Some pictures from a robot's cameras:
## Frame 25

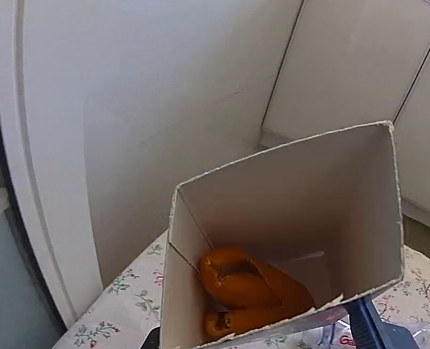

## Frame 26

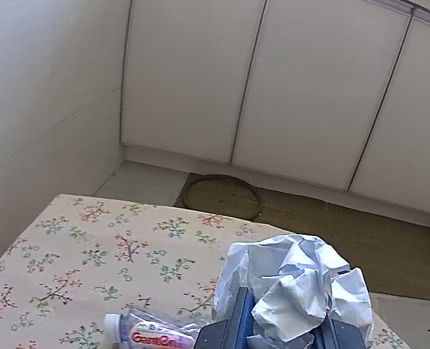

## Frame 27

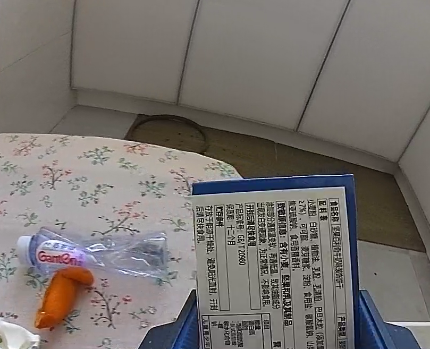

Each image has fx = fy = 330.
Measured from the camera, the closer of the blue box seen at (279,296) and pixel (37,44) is the blue box seen at (279,296).
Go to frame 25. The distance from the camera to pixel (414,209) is ninety-eight centimetres.
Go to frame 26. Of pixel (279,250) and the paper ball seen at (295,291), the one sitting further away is pixel (279,250).
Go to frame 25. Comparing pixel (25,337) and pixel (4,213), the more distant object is pixel (25,337).
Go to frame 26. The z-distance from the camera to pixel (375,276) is eighty-two centimetres.
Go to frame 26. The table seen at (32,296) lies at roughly thirty-six centimetres from the camera.
